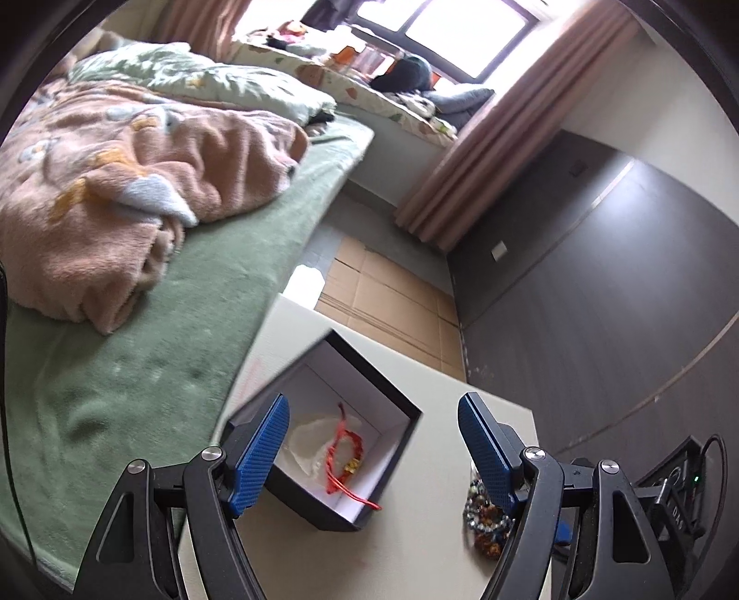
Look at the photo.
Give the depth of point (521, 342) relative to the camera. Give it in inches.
37.1 in

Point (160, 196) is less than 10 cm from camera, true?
No

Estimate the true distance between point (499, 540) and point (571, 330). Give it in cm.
77.3 cm

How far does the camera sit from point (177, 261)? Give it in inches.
9.4 in

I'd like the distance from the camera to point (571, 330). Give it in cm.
75.7 cm

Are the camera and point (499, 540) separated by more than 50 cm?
No

